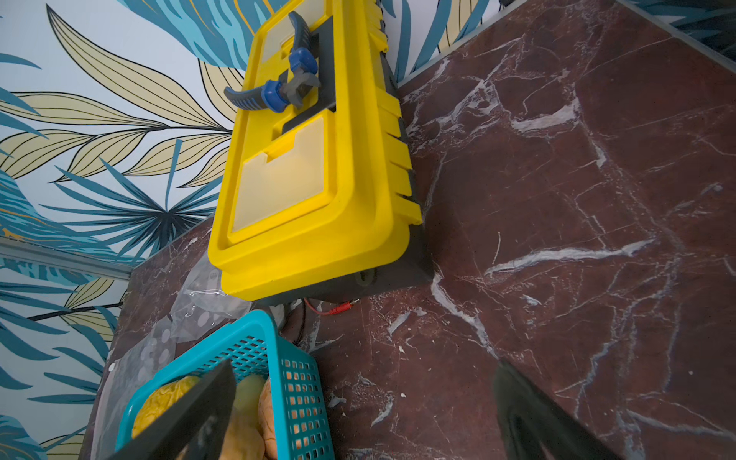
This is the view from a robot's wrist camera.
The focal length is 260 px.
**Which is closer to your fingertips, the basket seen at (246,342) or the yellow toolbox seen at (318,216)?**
yellow toolbox

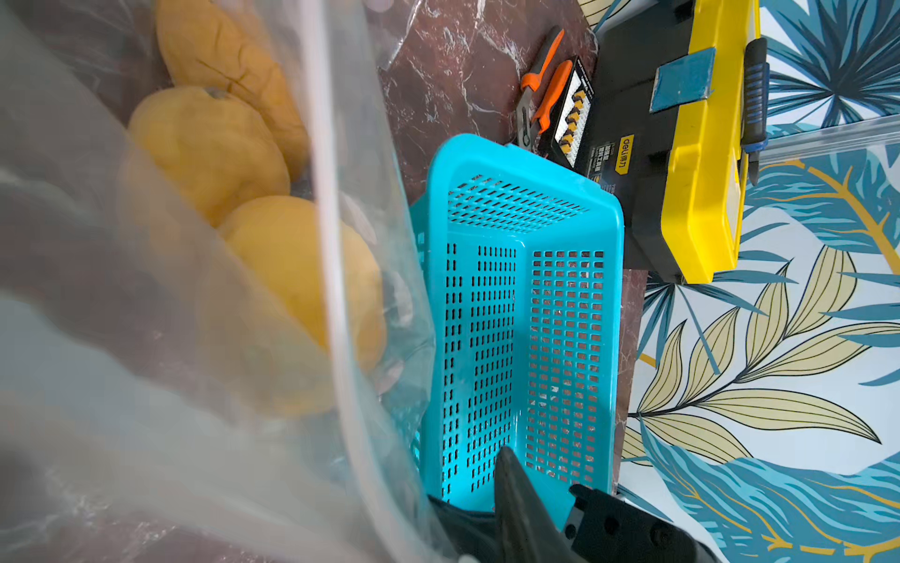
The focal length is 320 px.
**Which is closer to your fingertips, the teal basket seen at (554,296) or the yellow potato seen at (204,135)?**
yellow potato

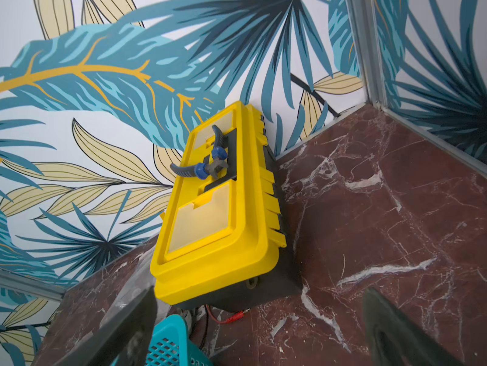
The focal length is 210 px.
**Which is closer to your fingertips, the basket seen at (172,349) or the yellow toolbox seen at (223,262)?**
yellow toolbox

